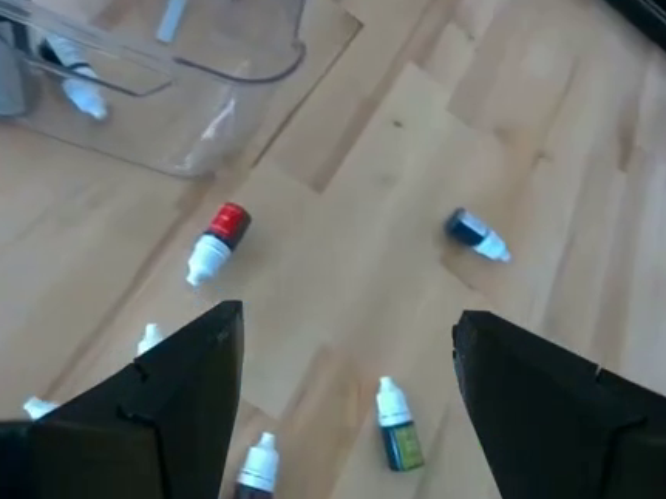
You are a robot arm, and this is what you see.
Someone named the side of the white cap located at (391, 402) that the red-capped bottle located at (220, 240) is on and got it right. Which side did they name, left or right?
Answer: left
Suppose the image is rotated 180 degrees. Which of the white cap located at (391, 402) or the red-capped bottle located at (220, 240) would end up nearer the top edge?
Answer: the white cap
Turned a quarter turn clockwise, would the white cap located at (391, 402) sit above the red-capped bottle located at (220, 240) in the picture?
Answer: no
